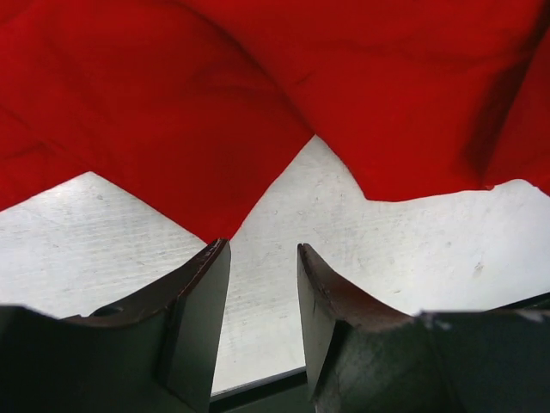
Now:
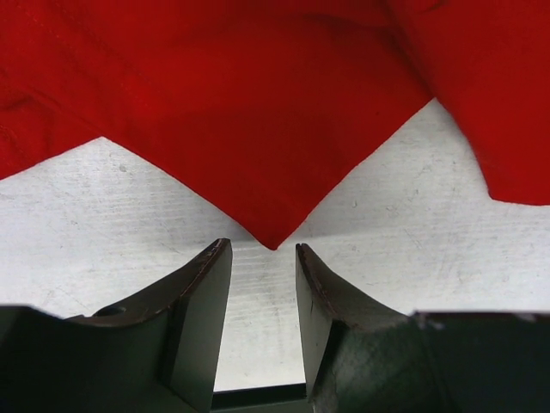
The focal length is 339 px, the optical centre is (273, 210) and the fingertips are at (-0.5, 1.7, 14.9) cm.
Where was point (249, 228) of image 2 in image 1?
[201, 237]
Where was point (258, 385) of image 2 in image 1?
[226, 388]
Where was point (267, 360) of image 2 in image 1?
[222, 360]
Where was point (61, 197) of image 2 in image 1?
[46, 225]
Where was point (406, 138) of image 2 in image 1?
[303, 161]
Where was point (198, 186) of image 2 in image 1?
[160, 206]
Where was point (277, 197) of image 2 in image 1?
[219, 210]
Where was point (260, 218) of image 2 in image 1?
[208, 228]
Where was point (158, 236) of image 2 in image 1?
[127, 251]
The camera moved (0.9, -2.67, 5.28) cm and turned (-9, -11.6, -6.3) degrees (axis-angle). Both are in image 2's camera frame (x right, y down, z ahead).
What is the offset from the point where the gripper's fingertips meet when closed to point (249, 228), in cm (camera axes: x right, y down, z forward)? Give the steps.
Match in image 1: (201, 237)
Lens distortion: small
With the camera's turn undone = (201, 237) rotated by (9, 11.6, 6.3) degrees = (271, 179)
Parallax in y = 179 - 228 = -49 px
Pixels from centre = 179 - 210 = -31 px
Depth = (focal length · move down - pixels from centre · move ahead) / parallax = (339 · (-2.67) - (-31) · 5.28) / (-49) = (-905.13 - (-163.68)) / (-49) = -741.45 / (-49) = 15.1 cm
Right of the camera = (x - centre x) · depth / focal length = (249 - 273) · 15.1 / 339 = -1.1 cm
Down from the camera = (y - centre y) · depth / focal length = (228 - 210) · 15.1 / 339 = 0.8 cm
Offset = (right, down, depth) - fingertips = (-1.1, 0.8, 15.1) - (-0.5, 1.7, 14.9) = (-0.6, -0.9, 0.2) cm
If I closed now, would that point be between the fingertips? maybe
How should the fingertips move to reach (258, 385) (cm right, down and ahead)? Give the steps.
Match in image 1: (226, 388)
Lens distortion: small
With the camera's turn undone = (226, 388) rotated by (9, 11.6, 6.3) degrees = (281, 321)
Parallax in y = 321 - 385 = -64 px
Pixels from centre = 321 - 210 = 111 px
Depth = (focal length · move down - pixels from centre · move ahead) / parallax = (339 · (-2.67) - 111 · 5.28) / (-64) = (-905.13 - 586.08) / (-64) = -1491.21 / (-64) = 23.3 cm
Right of the camera ≈ -1.0 cm
Down from the camera ≈ 12.2 cm
Offset = (right, down, depth) - fingertips = (-1.0, 12.2, 23.3) - (-0.5, 1.7, 14.9) = (-0.5, 10.5, 8.4) cm
If I closed now, would that point be between the fingertips? no
